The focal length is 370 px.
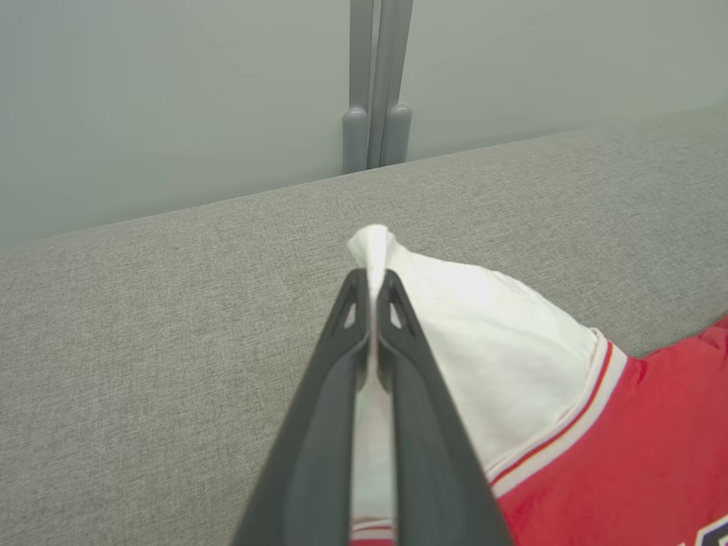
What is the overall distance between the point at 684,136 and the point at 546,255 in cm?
25.7

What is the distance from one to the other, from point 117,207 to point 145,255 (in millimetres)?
383

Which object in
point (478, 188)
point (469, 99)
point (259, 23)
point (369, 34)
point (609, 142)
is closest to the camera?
point (478, 188)

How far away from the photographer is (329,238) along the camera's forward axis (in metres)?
0.25

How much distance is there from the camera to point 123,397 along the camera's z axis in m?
0.18

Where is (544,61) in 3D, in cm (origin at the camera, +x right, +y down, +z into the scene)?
(28.6, -33.6, 57.1)

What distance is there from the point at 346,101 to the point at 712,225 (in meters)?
0.44

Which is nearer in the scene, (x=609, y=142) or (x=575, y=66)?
(x=609, y=142)

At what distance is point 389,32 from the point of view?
1.510 ft

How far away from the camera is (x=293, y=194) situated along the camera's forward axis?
0.915 feet

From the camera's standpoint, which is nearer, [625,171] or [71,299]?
[71,299]

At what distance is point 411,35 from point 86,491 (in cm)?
54.5

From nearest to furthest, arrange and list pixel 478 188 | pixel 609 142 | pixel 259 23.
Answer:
1. pixel 478 188
2. pixel 609 142
3. pixel 259 23

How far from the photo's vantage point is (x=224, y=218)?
0.26 metres

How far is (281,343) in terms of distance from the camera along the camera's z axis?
0.652 ft

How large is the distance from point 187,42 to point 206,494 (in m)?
0.45

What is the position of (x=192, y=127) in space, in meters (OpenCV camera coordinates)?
(-0.227, -0.193, 0.478)

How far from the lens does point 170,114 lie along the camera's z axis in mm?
454

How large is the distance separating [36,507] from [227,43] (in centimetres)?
45.0

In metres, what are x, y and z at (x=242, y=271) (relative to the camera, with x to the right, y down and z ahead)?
(-0.075, -0.001, 0.226)

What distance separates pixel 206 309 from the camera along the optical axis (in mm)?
209

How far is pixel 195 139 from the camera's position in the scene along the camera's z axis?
493mm

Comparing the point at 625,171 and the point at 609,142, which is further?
the point at 609,142
